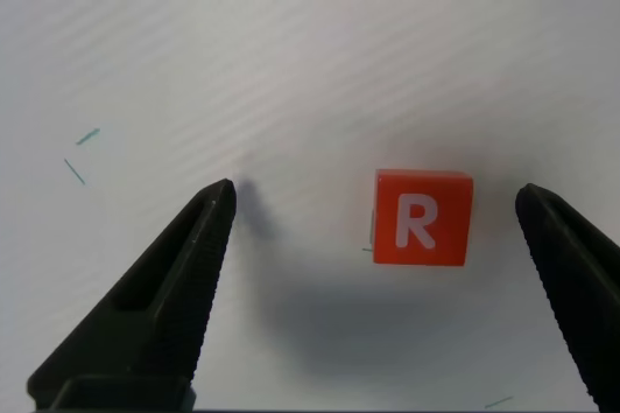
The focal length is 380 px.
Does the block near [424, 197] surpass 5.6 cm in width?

No

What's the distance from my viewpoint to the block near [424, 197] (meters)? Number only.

0.113

